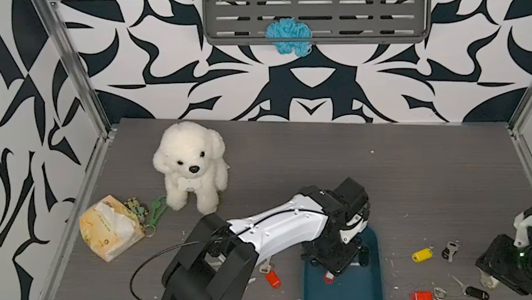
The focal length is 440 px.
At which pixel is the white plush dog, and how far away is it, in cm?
(190, 157), 92.1 cm
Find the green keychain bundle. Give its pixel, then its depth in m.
(147, 216), 1.033 m
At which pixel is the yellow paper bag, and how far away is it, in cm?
(110, 227), 95.9 cm
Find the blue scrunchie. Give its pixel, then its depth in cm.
(289, 36), 92.3 cm
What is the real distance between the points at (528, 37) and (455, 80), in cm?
19.2
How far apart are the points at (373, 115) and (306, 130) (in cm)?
19.9
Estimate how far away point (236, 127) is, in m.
1.26
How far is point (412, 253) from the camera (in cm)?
97.5
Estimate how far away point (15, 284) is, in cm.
89.8
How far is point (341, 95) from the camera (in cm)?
120.2
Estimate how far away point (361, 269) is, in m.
0.95
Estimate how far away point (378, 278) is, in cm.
88.7
